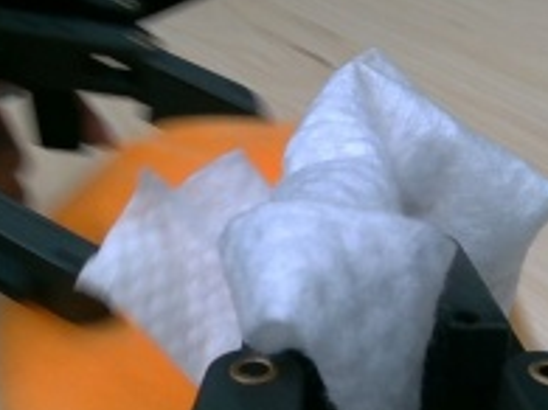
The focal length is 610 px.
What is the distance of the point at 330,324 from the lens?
0.072 metres

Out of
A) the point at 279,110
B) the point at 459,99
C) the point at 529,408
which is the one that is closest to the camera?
the point at 529,408

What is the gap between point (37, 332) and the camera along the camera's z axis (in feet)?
0.443

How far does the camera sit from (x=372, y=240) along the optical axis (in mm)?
76

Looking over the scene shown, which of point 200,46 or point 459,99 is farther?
point 200,46

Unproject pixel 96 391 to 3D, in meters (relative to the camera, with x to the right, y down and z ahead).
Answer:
(-0.033, 0.035, 0.115)

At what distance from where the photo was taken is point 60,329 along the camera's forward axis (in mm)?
132

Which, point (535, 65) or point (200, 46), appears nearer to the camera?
point (535, 65)

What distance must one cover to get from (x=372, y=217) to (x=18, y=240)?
9.0cm

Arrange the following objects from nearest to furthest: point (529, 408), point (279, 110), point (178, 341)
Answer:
point (529, 408) → point (178, 341) → point (279, 110)

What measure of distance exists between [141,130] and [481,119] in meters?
0.197

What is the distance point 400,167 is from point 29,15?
16.7 centimetres

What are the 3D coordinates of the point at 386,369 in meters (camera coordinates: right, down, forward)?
(0.014, 0.020, 0.074)

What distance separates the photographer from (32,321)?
0.464 ft

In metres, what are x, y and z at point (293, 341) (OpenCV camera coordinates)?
(0.002, 0.016, 0.073)

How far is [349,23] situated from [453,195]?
0.343m

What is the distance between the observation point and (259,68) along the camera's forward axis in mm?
396

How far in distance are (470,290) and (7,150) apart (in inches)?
7.18

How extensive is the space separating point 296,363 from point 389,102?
4.4 cm

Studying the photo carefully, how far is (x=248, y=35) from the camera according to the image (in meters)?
0.442

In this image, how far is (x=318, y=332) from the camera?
0.072m

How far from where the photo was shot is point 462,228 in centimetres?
9.7
